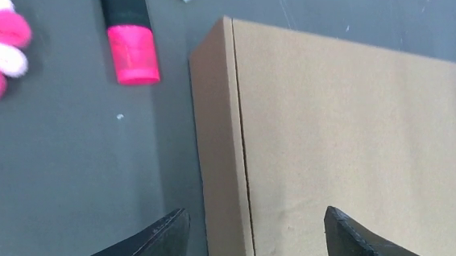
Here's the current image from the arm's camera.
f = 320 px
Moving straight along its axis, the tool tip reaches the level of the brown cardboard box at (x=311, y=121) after 72 mm.
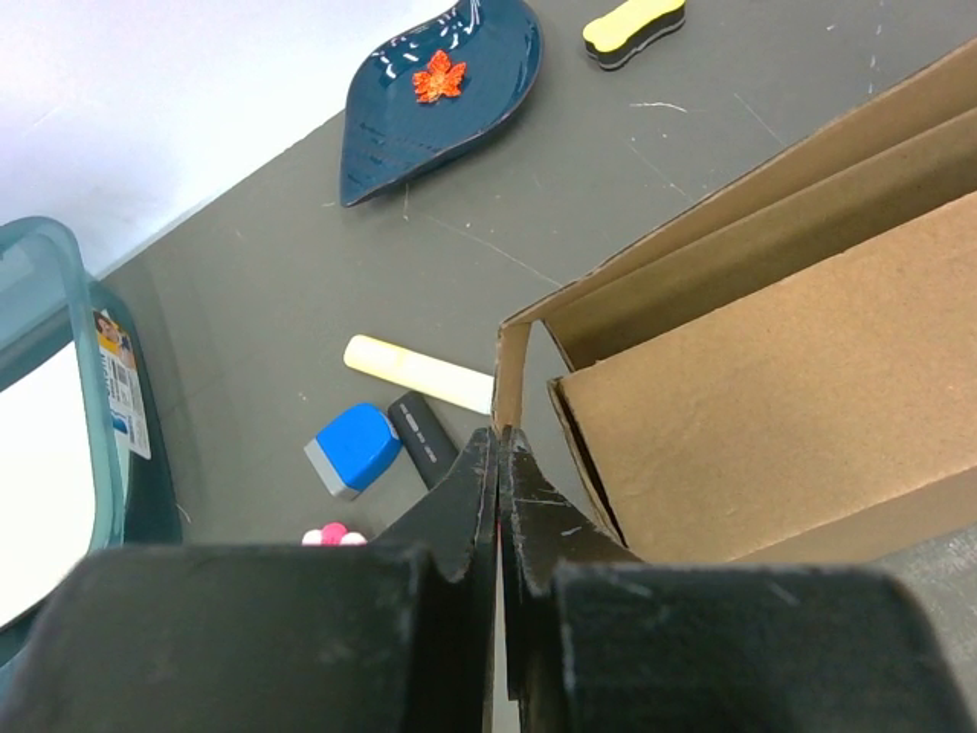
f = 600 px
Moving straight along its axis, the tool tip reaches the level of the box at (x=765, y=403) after 19 mm.
